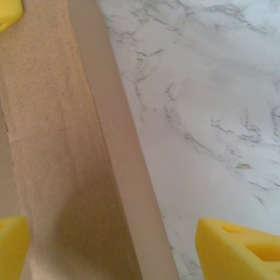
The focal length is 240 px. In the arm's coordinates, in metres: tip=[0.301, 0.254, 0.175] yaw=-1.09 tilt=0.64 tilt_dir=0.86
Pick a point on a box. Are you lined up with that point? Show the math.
Box: pixel (69, 171)
Spot straight below the gripper: (115, 226)
Error right in the picture ≈ -0.021 m
Error up in the picture ≈ 0.022 m
Picture right, in the arm's axes = (cos(yaw), sin(yaw)) = (cos(-1.09), sin(-1.09)) = (0.462, -0.887)
Picture up, in the arm's axes = (-sin(yaw), cos(yaw)) = (0.887, 0.462)
Move = error right · picture right + error up · picture up = -0.021 · (0.462, -0.887) + 0.022 · (0.887, 0.462) = (0.010, 0.029) m
Target = tip + move = (0.301, 0.254) + (0.010, 0.029) = (0.311, 0.283) m
Distance to move = √(0.010² + 0.029²) = 0.031 m
Lined up (within 0.02 m)? 0.031 ≥ 0.02, so no
